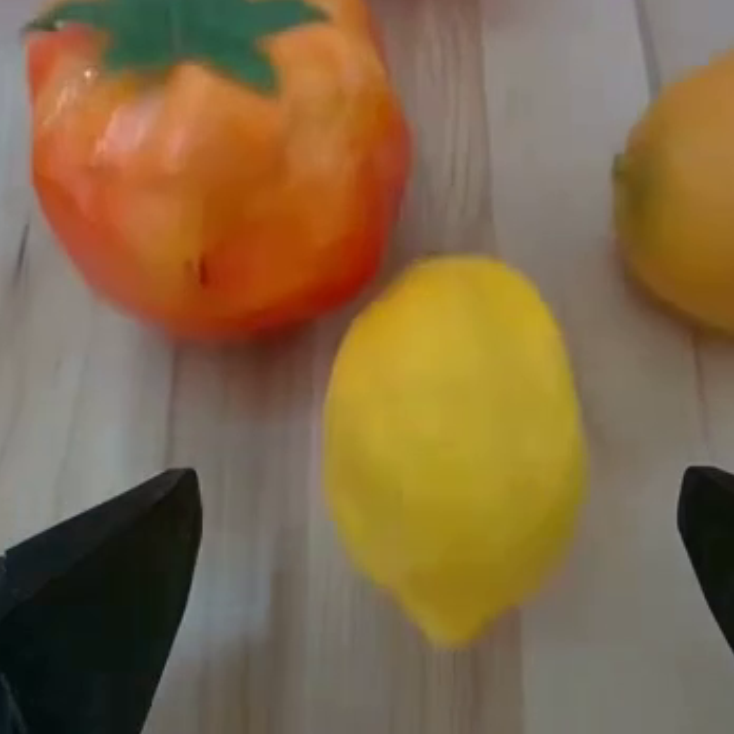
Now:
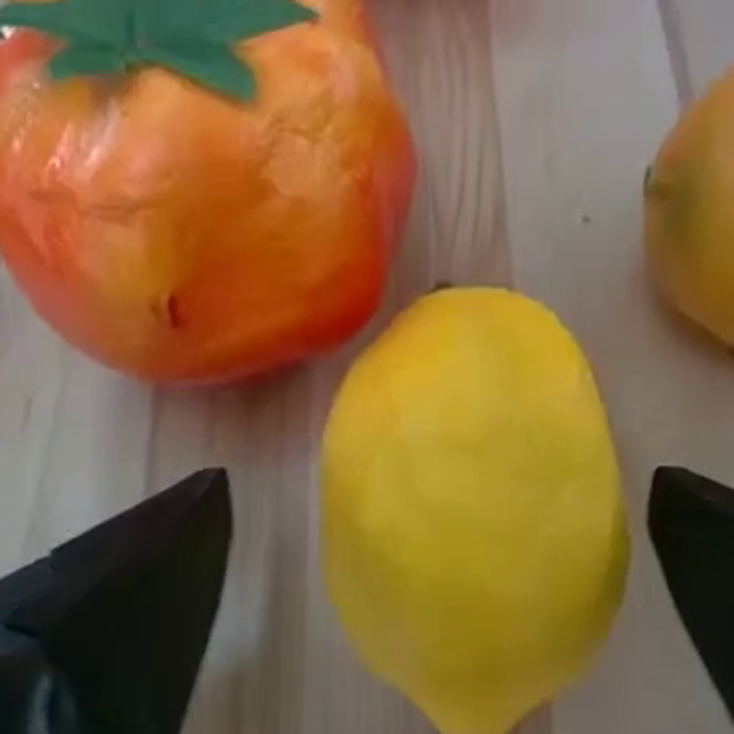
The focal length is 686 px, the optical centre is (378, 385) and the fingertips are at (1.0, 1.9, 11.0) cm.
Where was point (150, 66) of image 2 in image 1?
[185, 58]
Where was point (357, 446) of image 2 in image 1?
[356, 396]
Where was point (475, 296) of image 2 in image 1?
[461, 264]
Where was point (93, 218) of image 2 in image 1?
[135, 190]
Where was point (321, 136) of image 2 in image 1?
[332, 122]
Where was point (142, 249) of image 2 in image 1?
[176, 219]
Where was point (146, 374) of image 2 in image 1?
[175, 327]
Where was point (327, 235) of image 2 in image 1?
[335, 209]
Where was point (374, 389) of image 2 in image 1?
[372, 345]
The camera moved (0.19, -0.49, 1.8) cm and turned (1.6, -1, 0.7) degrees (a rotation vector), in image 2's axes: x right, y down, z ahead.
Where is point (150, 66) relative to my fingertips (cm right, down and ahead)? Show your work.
Same point in image 1: (185, 58)
Lens distortion: small
Corrected for the turn = (185, 58) rotated by (-1.6, 1, -0.7) degrees = (196, 85)
Shift in x = 196 − 150 = 46 px
Pixels from centre = 196 − 378 = -182 px
Depth = (focal length × move right − pixels from centre × move ahead) / shift = (686 × 0.19 − (-182) × 1.8) / 46 = (130.34 − (-327.6)) / 46 = 457.94 / 46 = 10.0 cm
Right of the camera = (x − centre x) × depth / focal length = (150 − 378) × 10.0 / 686 = -3.3 cm
Down from the camera = (y − centre y) × depth / focal length = (66 − 385) × 10.0 / 686 = -4.7 cm
Offset = (right, down, depth) − fingertips = (-3.3, -4.7, 10.0) − (1.0, 1.9, 11.0) = (-4.3, -6.6, -1.0) cm
If I closed now, would that point be between the fingertips? no
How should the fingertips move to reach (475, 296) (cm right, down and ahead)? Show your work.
Same point in image 1: (461, 264)
Lens distortion: small
Corrected for the turn = (461, 264) rotated by (-1.6, 1, -0.7) degrees = (471, 282)
Shift in y = 282 − 296 = -14 px
Pixels from centre = 282 − 385 = -103 px
Depth = (focal length × move down − pixels from centre × move ahead) / shift = (686 × (-0.49) − (-103) × 1.8) / (-14) = (-336.14 − (-185.4)) / (-14) = -150.74 / (-14) = 10.8 cm
Right of the camera = (x − centre x) × depth / focal length = (475 − 378) × 10.8 / 686 = 1.5 cm
Down from the camera = (y − centre y) × depth / focal length = (296 − 385) × 10.8 / 686 = -1.4 cm
Offset = (right, down, depth) − fingertips = (1.5, -1.4, 10.8) − (1.0, 1.9, 11.0) = (0.5, -3.3, -0.2) cm
If I closed now, would that point be between the fingertips? no
